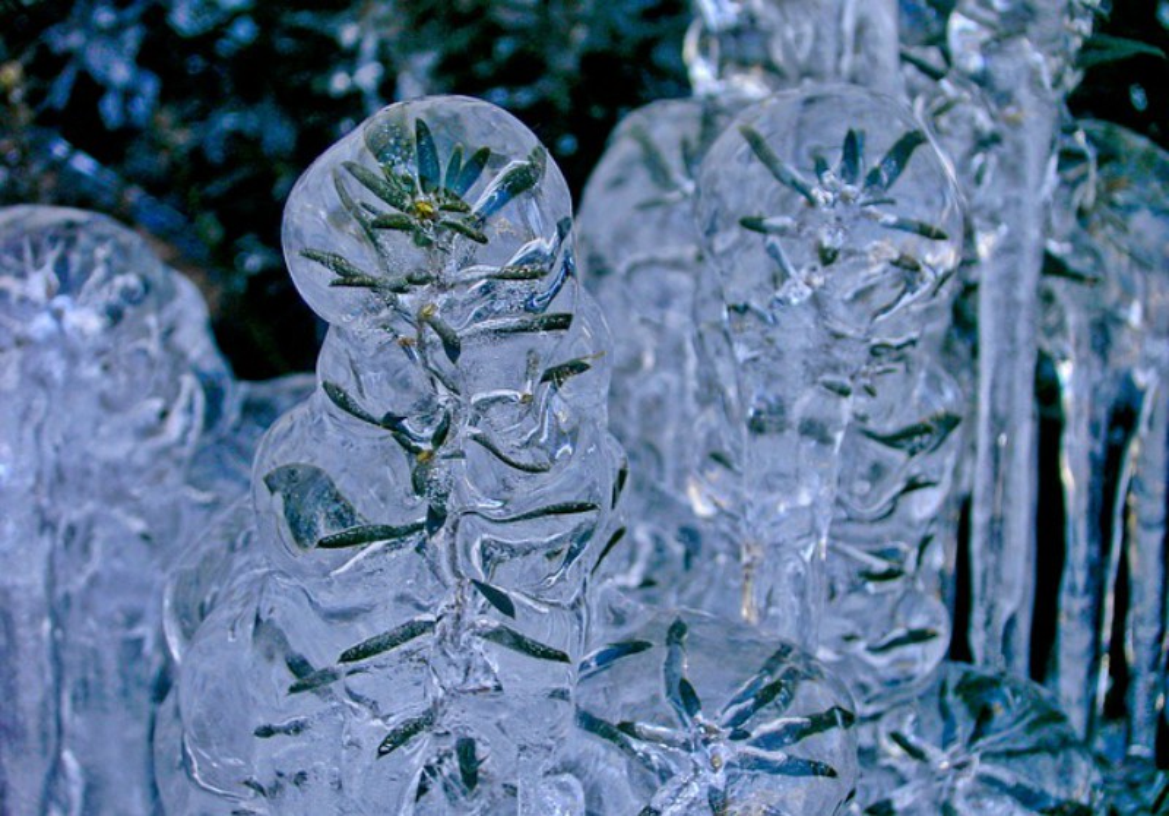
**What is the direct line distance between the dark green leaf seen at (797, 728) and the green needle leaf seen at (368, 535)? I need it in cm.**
8.7 cm

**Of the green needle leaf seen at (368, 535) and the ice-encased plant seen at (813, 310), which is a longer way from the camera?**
the ice-encased plant

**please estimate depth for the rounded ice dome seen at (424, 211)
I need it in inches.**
14.8 in

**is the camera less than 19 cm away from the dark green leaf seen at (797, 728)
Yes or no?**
no

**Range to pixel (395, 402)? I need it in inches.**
15.1 in

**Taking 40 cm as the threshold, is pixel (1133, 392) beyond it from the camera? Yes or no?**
yes

